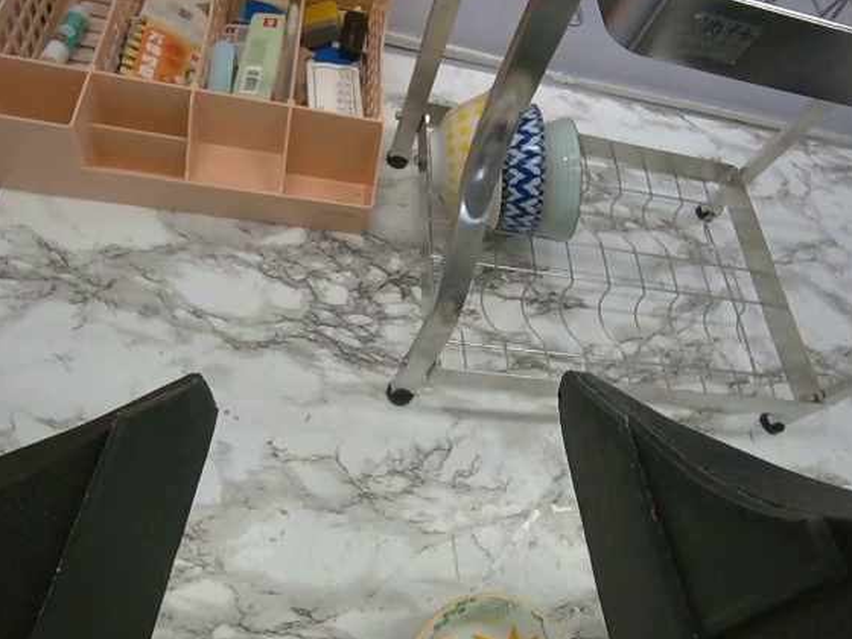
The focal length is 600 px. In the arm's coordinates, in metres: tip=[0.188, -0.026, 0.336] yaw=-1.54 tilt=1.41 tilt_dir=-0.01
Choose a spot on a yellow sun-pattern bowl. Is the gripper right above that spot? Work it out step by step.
Yellow sun-pattern bowl: at (481, 630)
Going straight down, the gripper lands at: (289, 562)
Gap right in the image ~ 0.137 m
Gap up in the image ~ -0.044 m
Image right, in the arm's axes = (cos(yaw), sin(yaw)) = (cos(-1.54), sin(-1.54)) = (0.031, -1.000)
Image up, in the arm's axes = (-sin(yaw), cos(yaw)) = (1.000, 0.031)
Move = gap right * image right + gap up * image up = 0.137 * (0.031, -1.000) + (-0.044) * (1.000, 0.031) = (-0.040, -0.138) m
Goal = tip + move = (0.188, -0.026) + (-0.040, -0.138) = (0.148, -0.164) m
Length of the move = sqrt((-0.040)**2 + (-0.138)**2) = 0.144 m
Lined up (within 0.02 m)? 0.144 >= 0.02, so no
